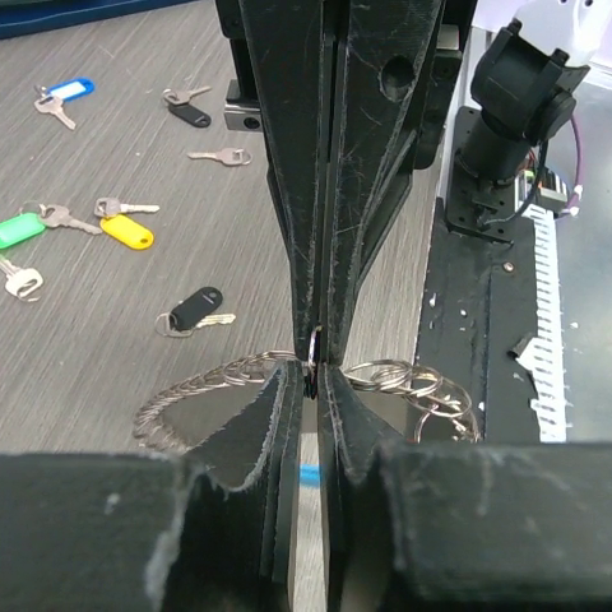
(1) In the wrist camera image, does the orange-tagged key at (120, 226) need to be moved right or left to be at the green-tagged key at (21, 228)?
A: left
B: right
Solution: A
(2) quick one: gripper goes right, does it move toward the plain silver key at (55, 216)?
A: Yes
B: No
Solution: B
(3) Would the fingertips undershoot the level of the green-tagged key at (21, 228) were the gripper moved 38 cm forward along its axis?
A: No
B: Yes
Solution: A
